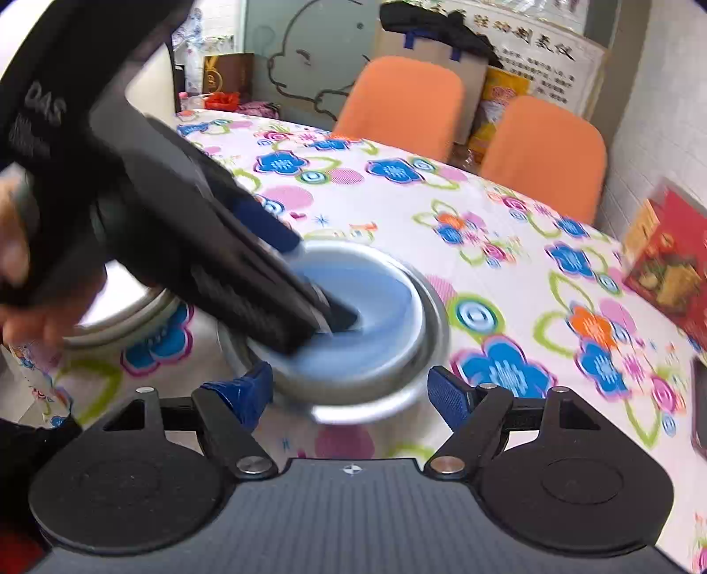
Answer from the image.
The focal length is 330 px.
pixel (539,235) or pixel (459,39) farther away: pixel (459,39)
range delta pixel (184,391) minus pixel (135,263): 4.5 inches
larger camera distance pixel (336,114) or pixel (129,338): pixel (336,114)
pixel (358,198) observed depth: 15.7 inches
